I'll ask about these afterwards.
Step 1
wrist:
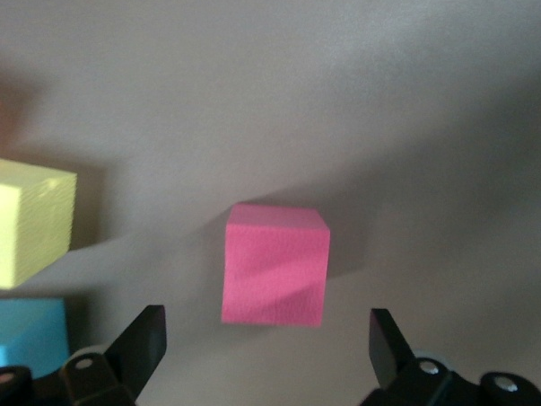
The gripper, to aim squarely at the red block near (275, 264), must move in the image up.
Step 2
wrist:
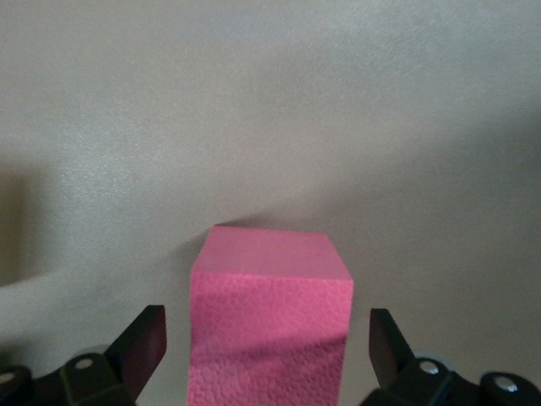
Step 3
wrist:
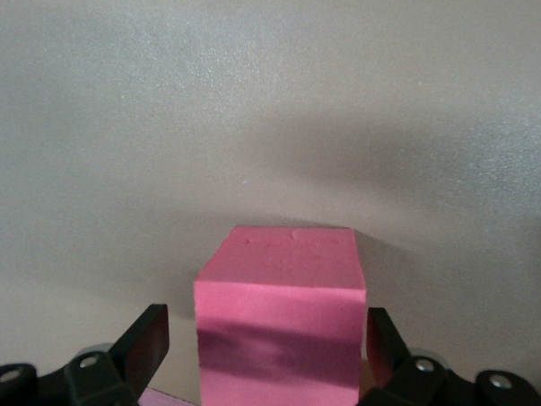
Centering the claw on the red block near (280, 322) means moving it 0.7 cm to the right and 2.2 cm up.
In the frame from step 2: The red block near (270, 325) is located 3.8 cm from the end effector's fingertips.
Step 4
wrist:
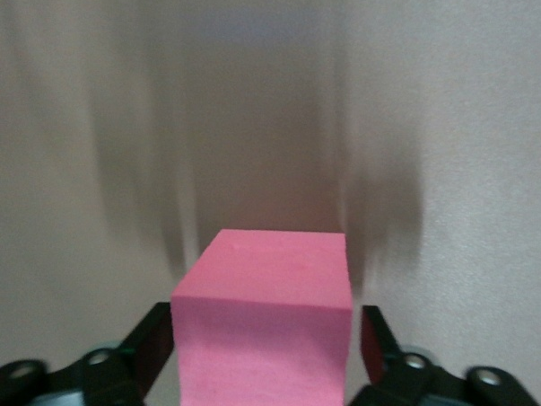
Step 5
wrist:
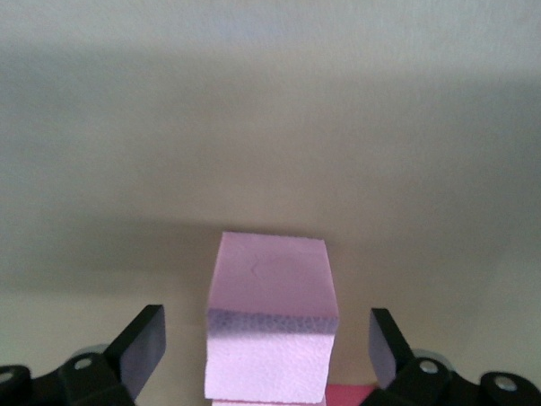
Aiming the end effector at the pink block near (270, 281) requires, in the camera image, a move up.
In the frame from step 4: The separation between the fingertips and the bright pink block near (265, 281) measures 5.6 cm.
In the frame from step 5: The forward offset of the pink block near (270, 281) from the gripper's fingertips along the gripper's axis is 0.7 cm.
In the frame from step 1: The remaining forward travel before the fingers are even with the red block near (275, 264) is 3.7 cm.
